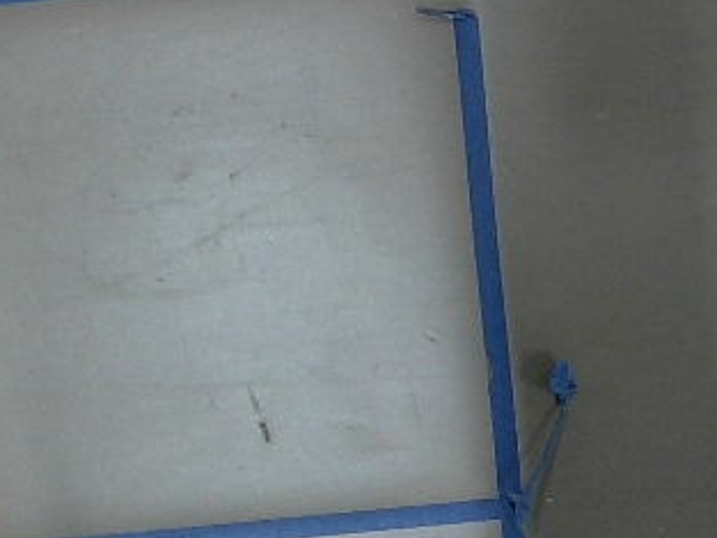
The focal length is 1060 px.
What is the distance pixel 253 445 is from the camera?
0.466m

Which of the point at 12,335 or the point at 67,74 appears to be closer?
the point at 67,74

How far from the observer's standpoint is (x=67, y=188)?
447 millimetres

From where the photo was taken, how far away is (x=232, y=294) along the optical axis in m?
0.451

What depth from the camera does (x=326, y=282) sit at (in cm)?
44.6

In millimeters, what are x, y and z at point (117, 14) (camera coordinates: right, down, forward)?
(-96, -102, 428)

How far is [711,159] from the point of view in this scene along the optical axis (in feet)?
1.371

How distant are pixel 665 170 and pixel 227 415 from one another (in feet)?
0.689

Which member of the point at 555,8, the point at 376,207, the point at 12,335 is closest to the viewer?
the point at 555,8

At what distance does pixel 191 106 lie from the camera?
434 mm

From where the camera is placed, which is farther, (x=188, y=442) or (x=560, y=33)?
(x=188, y=442)

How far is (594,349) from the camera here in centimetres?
44.2

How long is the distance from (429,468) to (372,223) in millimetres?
109

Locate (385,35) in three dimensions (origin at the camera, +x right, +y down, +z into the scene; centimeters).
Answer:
(1.1, -9.3, 41.9)

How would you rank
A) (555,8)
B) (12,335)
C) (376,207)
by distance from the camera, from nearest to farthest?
(555,8), (376,207), (12,335)

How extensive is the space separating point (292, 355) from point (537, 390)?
10.4cm

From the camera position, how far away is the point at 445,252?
43.8 cm

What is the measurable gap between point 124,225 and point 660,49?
230mm

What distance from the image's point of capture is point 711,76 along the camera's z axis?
410mm

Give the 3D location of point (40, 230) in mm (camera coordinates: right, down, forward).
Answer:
(-131, -17, 452)

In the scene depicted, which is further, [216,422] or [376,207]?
[216,422]

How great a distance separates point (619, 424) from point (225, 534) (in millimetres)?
176
